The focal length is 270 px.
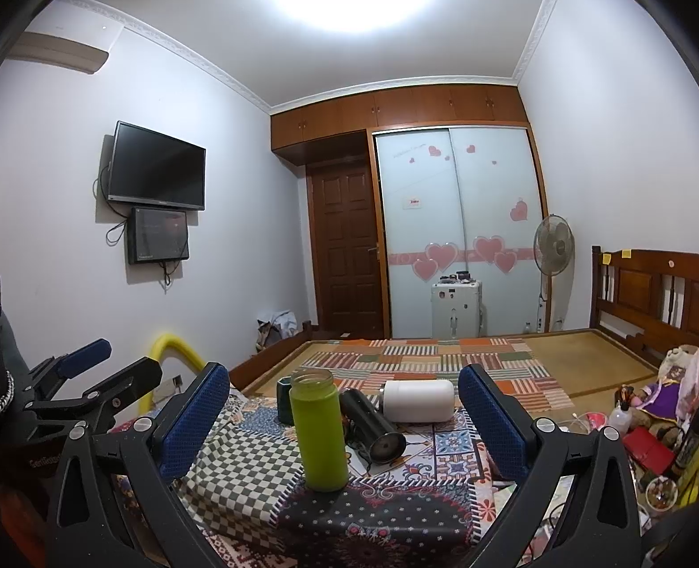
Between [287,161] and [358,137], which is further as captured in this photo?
[287,161]

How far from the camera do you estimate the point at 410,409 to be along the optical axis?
1.473 feet

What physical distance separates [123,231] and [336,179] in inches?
94.49

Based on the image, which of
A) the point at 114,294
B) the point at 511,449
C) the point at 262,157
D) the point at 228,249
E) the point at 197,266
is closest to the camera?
the point at 511,449

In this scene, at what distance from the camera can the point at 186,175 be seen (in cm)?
135.0

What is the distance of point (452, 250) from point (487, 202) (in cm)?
53.7

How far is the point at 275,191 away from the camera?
2.606m

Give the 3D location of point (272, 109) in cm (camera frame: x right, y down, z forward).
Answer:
(-80.3, -186.0, 240.3)

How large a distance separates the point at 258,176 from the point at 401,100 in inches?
59.49

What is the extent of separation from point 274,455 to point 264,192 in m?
2.421

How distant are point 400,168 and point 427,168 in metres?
0.235

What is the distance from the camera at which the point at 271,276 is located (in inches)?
97.96

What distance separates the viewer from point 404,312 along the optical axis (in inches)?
93.60

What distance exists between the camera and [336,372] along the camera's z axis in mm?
1201

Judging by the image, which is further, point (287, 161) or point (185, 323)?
point (287, 161)

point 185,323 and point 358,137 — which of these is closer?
point 185,323

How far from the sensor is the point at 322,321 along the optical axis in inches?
128.10

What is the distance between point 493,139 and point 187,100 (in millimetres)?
2461

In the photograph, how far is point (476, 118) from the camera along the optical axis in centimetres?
194.1

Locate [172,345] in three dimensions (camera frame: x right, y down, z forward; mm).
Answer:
(-992, 338, 1285)

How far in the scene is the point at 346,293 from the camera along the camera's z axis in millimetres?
3118

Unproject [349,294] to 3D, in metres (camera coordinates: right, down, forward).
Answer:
(-0.005, 0.118, 3.110)

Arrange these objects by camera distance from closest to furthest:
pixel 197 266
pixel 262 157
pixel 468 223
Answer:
1. pixel 197 266
2. pixel 468 223
3. pixel 262 157
